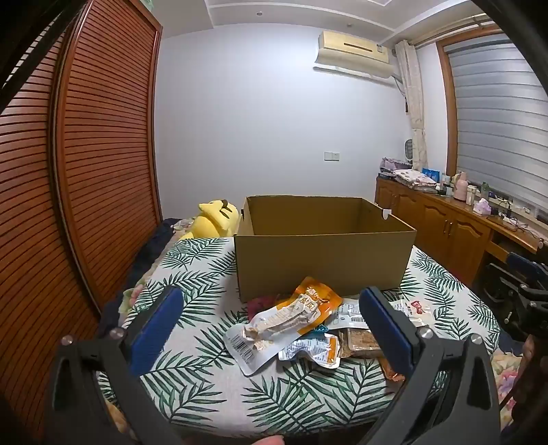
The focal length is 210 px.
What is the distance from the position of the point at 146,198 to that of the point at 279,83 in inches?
66.53

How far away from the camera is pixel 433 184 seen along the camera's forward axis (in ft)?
4.853

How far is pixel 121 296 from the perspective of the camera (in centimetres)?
55.9

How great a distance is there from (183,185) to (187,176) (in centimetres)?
10.7

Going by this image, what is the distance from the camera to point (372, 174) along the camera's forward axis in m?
2.205

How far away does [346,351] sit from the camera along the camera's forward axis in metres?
0.221

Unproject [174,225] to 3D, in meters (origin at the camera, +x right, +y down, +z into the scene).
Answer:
(-0.632, -0.011, 1.261)

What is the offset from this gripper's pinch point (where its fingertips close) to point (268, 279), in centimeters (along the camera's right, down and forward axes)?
(-0.7, 4.6, 18.7)

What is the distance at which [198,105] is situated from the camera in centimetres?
178.0

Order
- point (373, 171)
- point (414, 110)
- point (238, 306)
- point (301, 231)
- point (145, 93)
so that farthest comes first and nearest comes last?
point (373, 171)
point (414, 110)
point (145, 93)
point (301, 231)
point (238, 306)

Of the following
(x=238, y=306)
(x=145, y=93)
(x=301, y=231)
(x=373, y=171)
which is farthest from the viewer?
(x=373, y=171)

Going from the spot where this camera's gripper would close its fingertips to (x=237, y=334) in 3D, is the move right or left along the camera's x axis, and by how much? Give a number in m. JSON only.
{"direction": "left", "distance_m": 0.045}

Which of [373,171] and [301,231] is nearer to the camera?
[301,231]

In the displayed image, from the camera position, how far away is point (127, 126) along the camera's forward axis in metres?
0.745

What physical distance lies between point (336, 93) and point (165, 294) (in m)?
2.399

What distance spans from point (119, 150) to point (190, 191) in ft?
4.601

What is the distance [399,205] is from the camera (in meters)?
1.823

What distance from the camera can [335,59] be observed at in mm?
1554

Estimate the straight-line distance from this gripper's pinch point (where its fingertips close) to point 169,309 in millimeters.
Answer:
66

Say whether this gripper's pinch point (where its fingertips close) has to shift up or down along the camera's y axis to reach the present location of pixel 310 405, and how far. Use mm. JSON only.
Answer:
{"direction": "down", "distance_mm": 158}

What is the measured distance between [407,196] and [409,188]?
0.080 meters

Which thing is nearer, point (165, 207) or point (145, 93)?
point (145, 93)

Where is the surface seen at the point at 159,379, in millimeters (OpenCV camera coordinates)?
(-138, 185, 177)

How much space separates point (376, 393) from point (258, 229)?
17.42 inches

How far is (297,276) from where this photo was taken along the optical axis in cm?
31.8

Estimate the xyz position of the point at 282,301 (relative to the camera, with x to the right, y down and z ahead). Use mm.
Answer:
(15, 111, 302)
